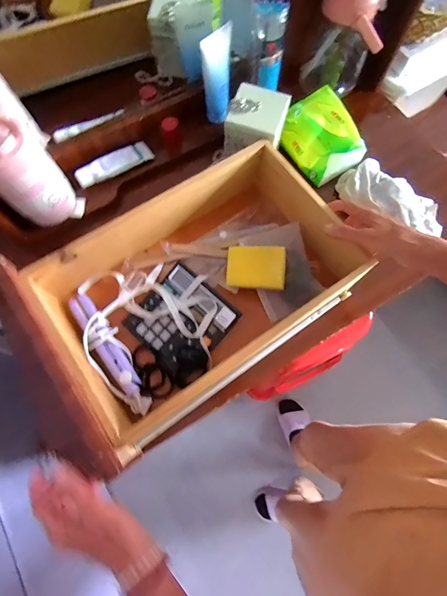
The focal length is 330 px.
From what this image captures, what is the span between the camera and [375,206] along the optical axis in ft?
1.770

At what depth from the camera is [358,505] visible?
1.200 ft

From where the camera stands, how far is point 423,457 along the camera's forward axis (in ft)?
1.220

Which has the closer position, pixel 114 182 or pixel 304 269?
pixel 304 269

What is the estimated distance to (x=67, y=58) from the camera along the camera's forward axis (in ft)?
2.056

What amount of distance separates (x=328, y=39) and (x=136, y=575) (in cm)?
77.4

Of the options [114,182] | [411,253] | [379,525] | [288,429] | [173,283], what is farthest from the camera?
[288,429]

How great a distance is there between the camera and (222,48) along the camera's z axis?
490 millimetres

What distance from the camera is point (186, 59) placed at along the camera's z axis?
1.863 feet

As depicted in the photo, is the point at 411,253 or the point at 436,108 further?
the point at 436,108

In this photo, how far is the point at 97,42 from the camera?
626mm

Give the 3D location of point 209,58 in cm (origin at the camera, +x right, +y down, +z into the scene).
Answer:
(-2.1, -35.4, 49.2)

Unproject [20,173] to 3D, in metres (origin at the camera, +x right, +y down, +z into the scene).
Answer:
(-0.270, -0.166, 0.442)

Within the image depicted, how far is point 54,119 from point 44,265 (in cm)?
43.1

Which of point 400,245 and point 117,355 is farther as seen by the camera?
point 117,355

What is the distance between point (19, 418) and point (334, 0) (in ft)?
3.575

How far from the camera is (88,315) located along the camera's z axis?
1.572 ft

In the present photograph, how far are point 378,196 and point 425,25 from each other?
0.348 meters

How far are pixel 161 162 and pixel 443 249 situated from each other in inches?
18.61

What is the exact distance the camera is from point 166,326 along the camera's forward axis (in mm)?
484

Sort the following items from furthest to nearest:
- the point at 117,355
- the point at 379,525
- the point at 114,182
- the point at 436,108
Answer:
the point at 436,108 → the point at 114,182 → the point at 117,355 → the point at 379,525

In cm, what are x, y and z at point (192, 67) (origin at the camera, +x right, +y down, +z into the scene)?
(-5.3, -39.9, 57.6)

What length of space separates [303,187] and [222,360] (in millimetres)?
280
